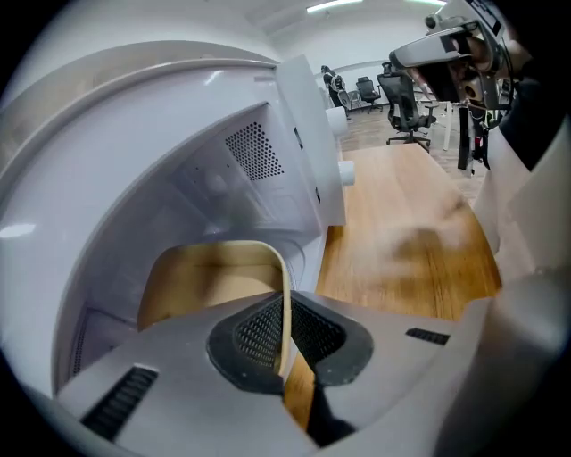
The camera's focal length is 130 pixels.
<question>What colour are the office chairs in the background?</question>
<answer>The office chairs in the background are black.</answer>
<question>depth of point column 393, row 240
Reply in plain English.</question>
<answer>183 mm, roughly.</answer>
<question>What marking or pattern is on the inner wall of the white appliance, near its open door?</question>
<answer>A patch of small dark holes</answer>
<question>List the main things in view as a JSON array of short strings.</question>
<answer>["white appliance with an open door", "tan container", "gripper jaws", "wooden tabletop", "office chairs", "robot arm", "ceiling light"]</answer>
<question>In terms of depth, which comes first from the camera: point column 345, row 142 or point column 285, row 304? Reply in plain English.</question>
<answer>Point column 285, row 304 sits closer.</answer>
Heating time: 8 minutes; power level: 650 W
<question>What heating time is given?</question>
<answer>The heating time given is 8 minutes.</answer>
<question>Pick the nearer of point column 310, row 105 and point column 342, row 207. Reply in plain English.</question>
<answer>Point column 310, row 105 is in front.</answer>
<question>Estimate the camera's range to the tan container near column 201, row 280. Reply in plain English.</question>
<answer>That's 137 mm.</answer>
